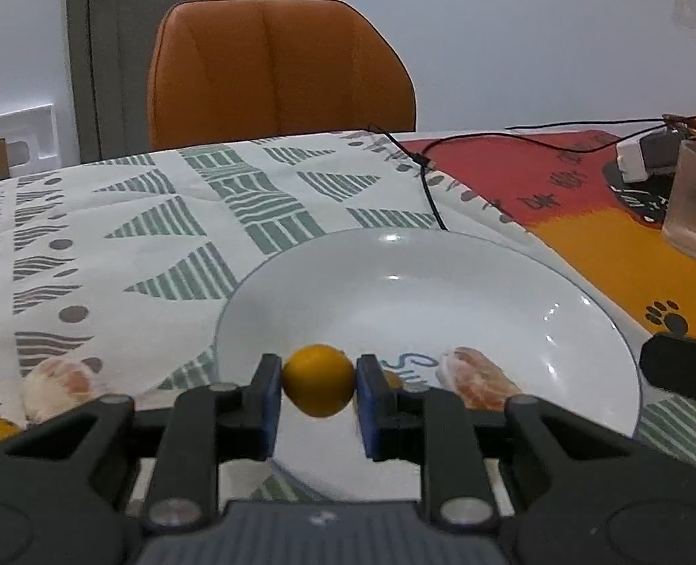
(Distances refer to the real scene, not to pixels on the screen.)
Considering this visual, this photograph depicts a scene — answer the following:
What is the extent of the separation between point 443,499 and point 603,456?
1.32 inches

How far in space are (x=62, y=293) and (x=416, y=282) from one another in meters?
0.224

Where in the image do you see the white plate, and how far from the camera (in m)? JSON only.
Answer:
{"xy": [561, 283], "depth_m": 0.278}

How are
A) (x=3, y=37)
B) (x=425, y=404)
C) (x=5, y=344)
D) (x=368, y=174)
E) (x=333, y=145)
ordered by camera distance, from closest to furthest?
1. (x=425, y=404)
2. (x=5, y=344)
3. (x=368, y=174)
4. (x=333, y=145)
5. (x=3, y=37)

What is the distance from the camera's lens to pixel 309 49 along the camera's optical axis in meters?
0.789

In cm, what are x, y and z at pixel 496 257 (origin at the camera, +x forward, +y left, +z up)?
(30.2, -9.3, 1.5)

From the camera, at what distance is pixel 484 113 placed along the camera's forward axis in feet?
3.584

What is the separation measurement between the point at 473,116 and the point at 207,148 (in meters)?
0.807

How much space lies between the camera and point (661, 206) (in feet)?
1.679

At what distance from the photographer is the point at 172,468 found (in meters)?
0.070

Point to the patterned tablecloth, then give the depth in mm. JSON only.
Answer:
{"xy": [59, 229], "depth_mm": 346}

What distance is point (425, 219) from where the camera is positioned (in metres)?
0.408

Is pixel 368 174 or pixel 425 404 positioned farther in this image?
pixel 368 174

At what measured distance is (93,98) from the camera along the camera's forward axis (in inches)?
55.34

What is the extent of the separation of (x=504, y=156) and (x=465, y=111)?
0.626m

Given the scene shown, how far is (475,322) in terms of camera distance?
0.289 metres

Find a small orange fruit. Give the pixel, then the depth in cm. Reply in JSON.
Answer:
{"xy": [318, 380], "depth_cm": 13.3}

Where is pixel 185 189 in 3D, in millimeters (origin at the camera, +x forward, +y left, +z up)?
(414, 142, 81)

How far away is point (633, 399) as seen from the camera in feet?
0.655

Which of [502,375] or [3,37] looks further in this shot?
[3,37]
